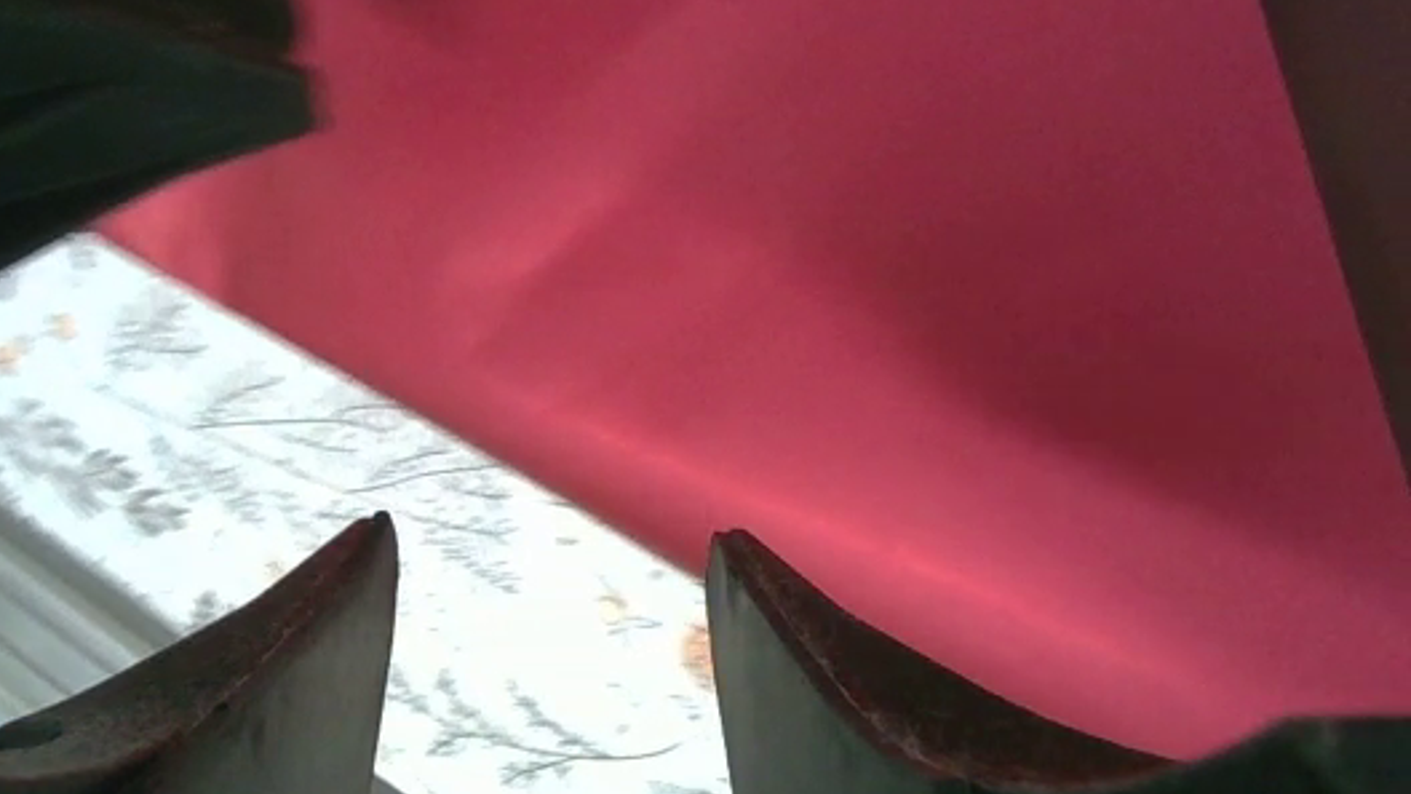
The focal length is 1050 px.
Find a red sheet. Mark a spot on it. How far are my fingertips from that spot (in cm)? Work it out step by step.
Where the fingertips would meet: pixel (548, 548), depth ≈ 14.9 cm
Red sheet: pixel (808, 164), depth ≈ 19.9 cm
Ahead = object depth − fingertip depth = 19.9 − 14.9 = 5.0 cm
Right of the fingertips ≈ 4.9 cm
Down from the fingertips ≈ -6.6 cm
Straight-line distance = √(ahead² + right² + down²) = √(5.0² + 4.9² + (-6.6)²) = 9.6 cm
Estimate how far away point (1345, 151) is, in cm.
15.7
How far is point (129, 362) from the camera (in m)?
0.33
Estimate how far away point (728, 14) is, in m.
0.20
